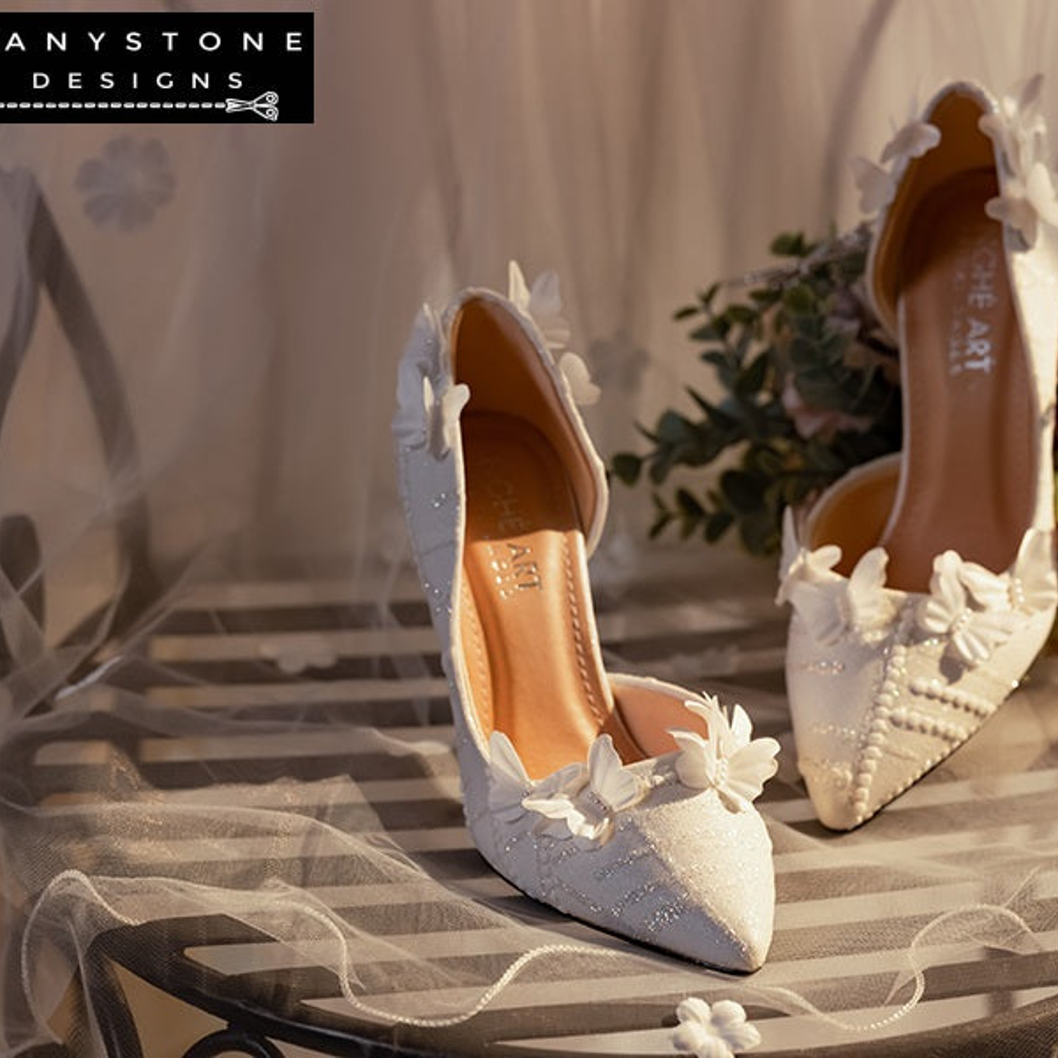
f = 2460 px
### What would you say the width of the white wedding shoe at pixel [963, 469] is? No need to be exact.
0.08 m.

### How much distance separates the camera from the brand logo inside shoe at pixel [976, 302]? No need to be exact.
0.78 m.

